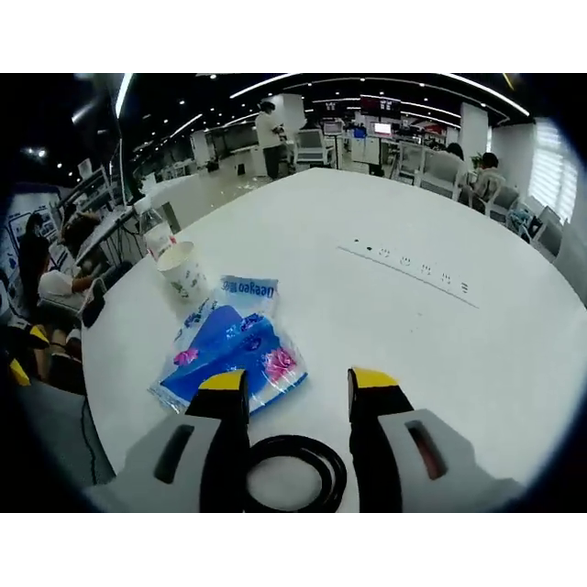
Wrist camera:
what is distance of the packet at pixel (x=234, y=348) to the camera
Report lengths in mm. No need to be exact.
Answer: About 186 millimeters.
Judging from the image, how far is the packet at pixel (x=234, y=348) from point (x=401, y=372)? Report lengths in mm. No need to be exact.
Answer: I'd say 187 millimeters.
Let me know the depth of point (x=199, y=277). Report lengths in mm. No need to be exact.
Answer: I'd say 266 millimeters.
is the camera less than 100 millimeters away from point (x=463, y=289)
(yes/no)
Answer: No.
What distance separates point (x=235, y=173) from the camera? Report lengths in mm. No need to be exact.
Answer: Around 4277 millimeters.
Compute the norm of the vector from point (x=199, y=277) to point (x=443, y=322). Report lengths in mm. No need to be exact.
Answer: Close to 365 millimeters.
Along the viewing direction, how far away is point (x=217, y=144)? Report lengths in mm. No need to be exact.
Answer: 4024 millimeters, roughly.
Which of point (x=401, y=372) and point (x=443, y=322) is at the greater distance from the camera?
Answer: The more distant is point (x=443, y=322).
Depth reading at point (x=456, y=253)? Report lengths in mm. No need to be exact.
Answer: About 318 millimeters from the camera.
